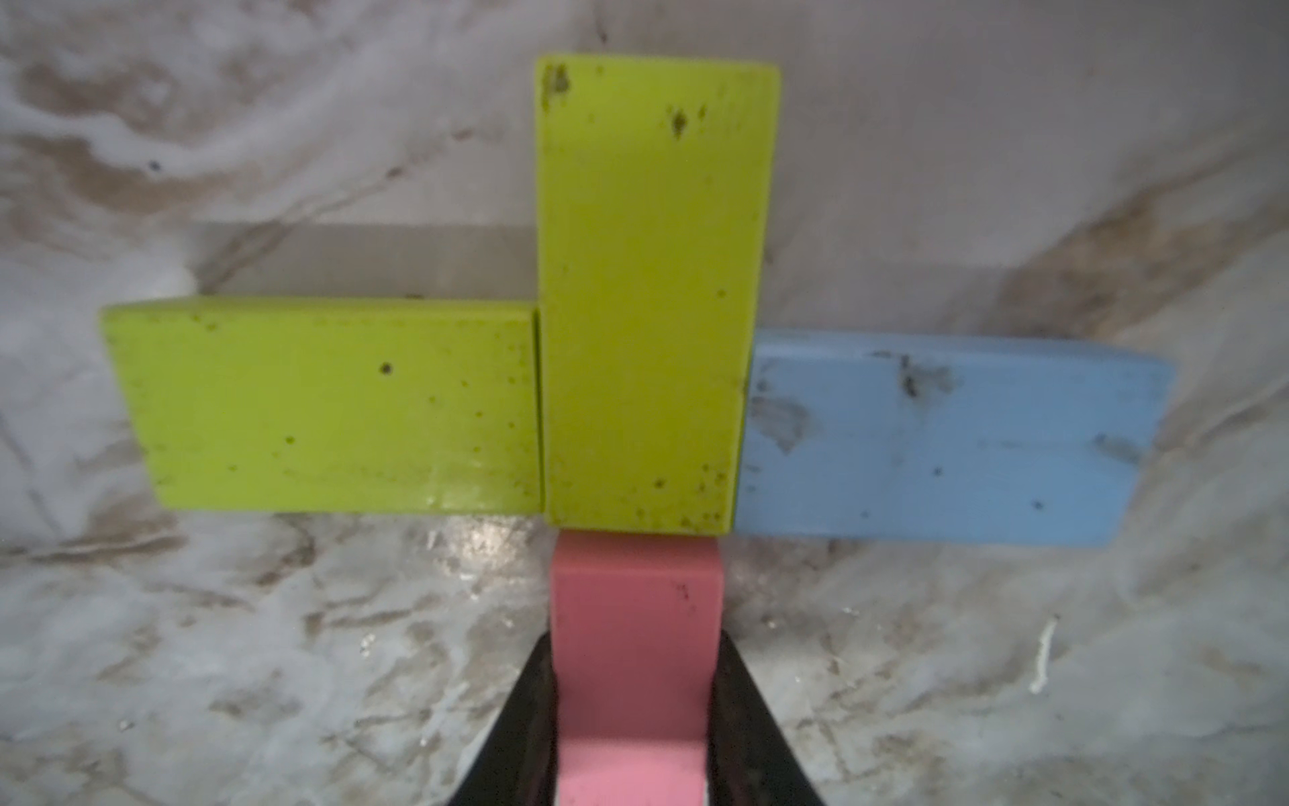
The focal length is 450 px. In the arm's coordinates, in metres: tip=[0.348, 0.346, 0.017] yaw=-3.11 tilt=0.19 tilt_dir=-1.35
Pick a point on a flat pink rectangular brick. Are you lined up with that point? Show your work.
Flat pink rectangular brick: at (635, 593)
Where the gripper would land: (638, 657)
Offset right in the picture ≈ 0.000 m
Offset up in the picture ≈ 0.028 m
Picture right, in the arm's axes = (cos(yaw), sin(yaw)) = (cos(-3.11), sin(-3.11)) = (-1.000, -0.032)
Picture up, in the arm's axes = (-sin(yaw), cos(yaw)) = (0.032, -1.000)
Move = offset right × picture right + offset up × picture up = 0.000 × (-1.000, -0.032) + 0.028 × (0.032, -1.000) = (0.001, -0.028) m
New position = tip + move = (0.348, 0.346) + (0.001, -0.028) = (0.349, 0.318) m
Length of the move = √(0.001² + (-0.028)²) = 0.028 m
Lined up (within 0.02 m)? 0.028 ≥ 0.02, so no
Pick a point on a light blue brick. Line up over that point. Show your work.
Light blue brick: at (947, 439)
Where the gripper would land: (638, 657)
Offset right in the picture ≈ 0.046 m
Offset up in the picture ≈ 0.053 m
Picture right, in the arm's axes = (cos(yaw), sin(yaw)) = (cos(-3.11), sin(-3.11)) = (-1.000, -0.032)
Picture up, in the arm's axes = (-sin(yaw), cos(yaw)) = (0.032, -1.000)
Move = offset right × picture right + offset up × picture up = 0.046 × (-1.000, -0.032) + 0.053 × (0.032, -1.000) = (-0.044, -0.054) m
New position = tip + move = (0.348, 0.346) + (-0.044, -0.054) = (0.304, 0.292) m
Length of the move = √((-0.044)² + (-0.054)²) = 0.070 m
Lined up before the move (within 0.02 m)? 0.070 ≥ 0.02, so no
